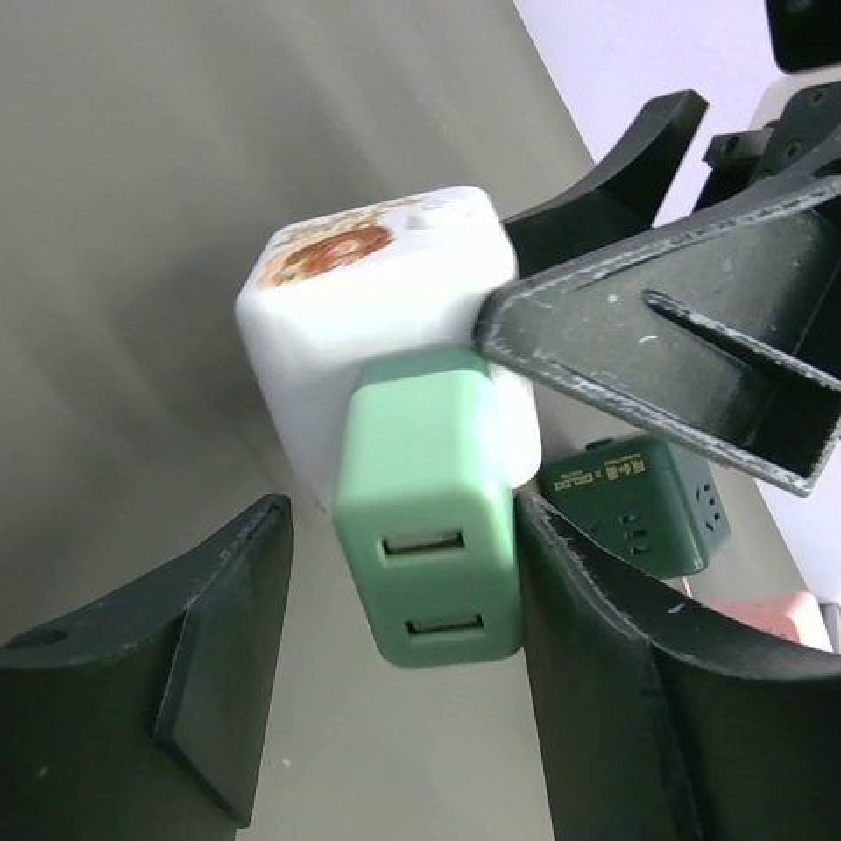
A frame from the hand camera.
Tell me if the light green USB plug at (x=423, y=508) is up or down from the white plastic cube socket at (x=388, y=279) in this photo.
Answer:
down
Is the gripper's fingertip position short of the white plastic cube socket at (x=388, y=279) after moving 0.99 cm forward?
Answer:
Yes.
